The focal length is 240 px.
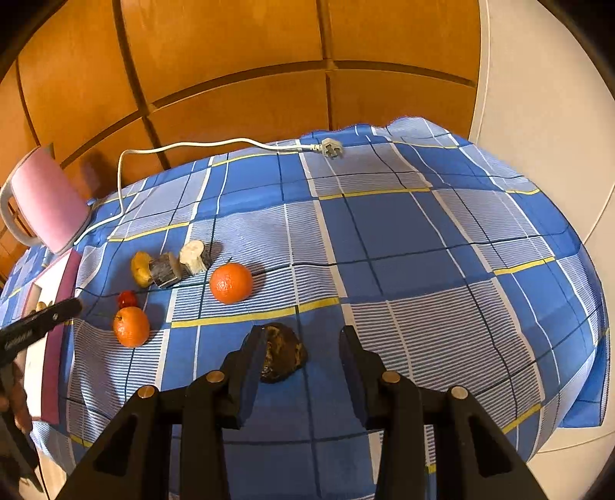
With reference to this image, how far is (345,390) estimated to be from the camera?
0.148 metres

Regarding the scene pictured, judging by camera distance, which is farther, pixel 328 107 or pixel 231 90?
pixel 328 107

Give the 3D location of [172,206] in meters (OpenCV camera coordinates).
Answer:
(-0.209, -0.099, 0.328)

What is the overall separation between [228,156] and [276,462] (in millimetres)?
453

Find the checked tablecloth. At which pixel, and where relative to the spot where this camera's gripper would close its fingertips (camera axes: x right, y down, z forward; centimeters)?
[384,230], offset (9.0, -7.8, 12.0)

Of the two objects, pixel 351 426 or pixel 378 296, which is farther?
pixel 378 296

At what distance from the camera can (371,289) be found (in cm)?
20.5

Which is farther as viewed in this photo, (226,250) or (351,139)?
(351,139)

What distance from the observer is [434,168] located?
1.068 feet

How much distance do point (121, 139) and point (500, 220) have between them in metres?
0.726

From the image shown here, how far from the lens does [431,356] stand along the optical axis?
0.156 m

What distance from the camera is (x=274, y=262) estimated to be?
0.769 ft

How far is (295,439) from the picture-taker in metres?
0.130

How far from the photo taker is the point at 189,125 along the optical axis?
37.8 cm

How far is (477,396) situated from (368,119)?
509 millimetres

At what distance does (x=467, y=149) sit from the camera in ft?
1.178

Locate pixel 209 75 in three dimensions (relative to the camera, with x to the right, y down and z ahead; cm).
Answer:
(-17.4, -36.0, 30.5)

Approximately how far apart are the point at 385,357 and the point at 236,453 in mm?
130
